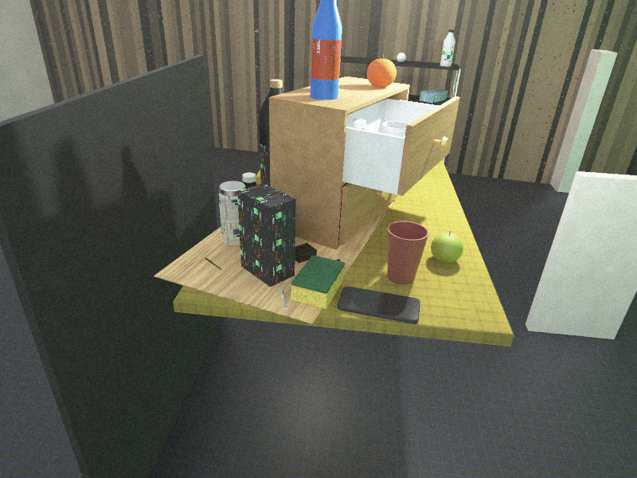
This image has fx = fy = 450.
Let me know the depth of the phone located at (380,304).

82.1 cm.

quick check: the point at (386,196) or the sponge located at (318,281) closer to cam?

The sponge located at (318,281).

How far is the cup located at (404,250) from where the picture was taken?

84.8 cm.

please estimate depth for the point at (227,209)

95.0 cm.

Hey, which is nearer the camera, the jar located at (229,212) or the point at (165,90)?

The jar located at (229,212).

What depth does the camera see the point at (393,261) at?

87.5 cm.

